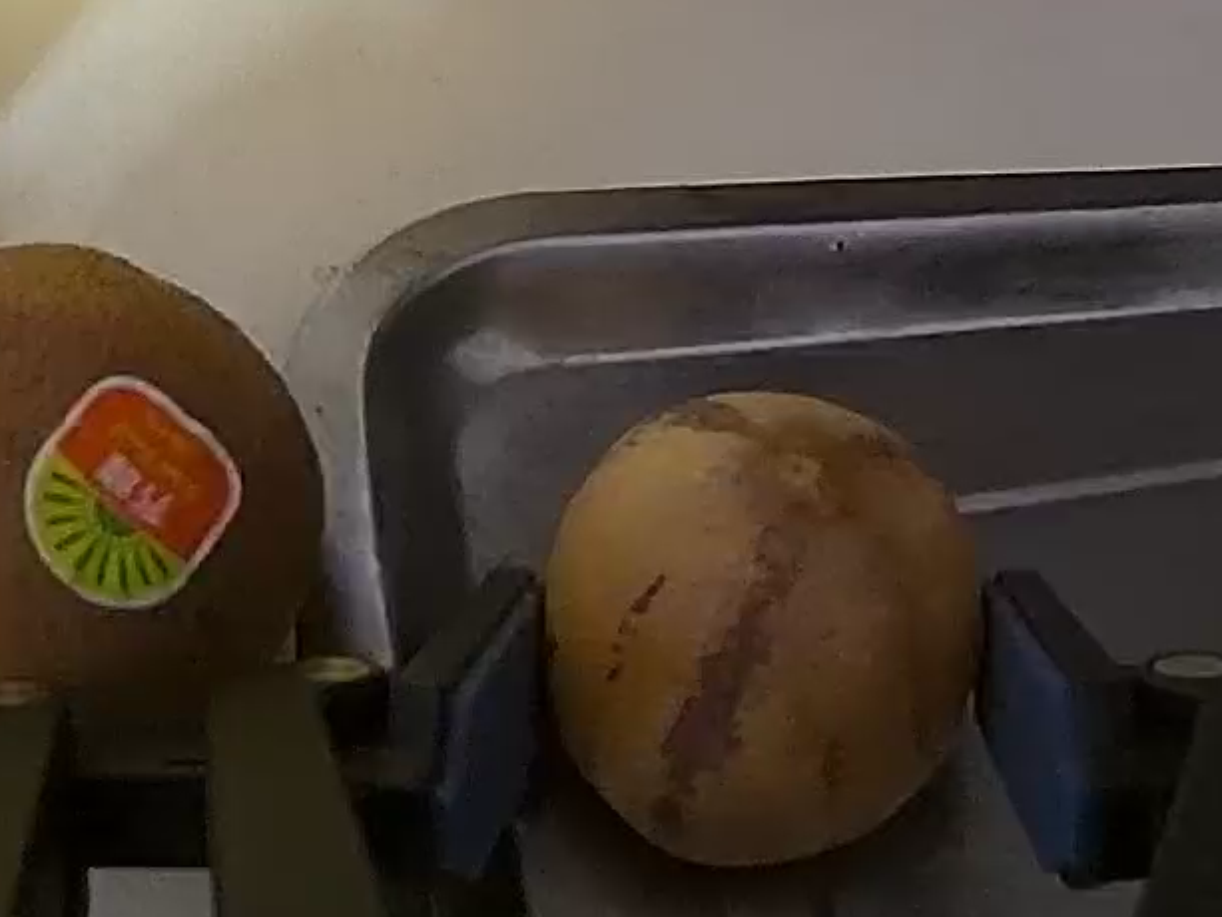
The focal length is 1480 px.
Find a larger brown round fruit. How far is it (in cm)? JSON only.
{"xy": [756, 587], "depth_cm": 13.8}
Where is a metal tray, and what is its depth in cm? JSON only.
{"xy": [1145, 379], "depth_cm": 22.2}
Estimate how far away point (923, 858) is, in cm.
15.7
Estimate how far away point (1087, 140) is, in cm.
28.6
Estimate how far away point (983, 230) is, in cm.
22.6
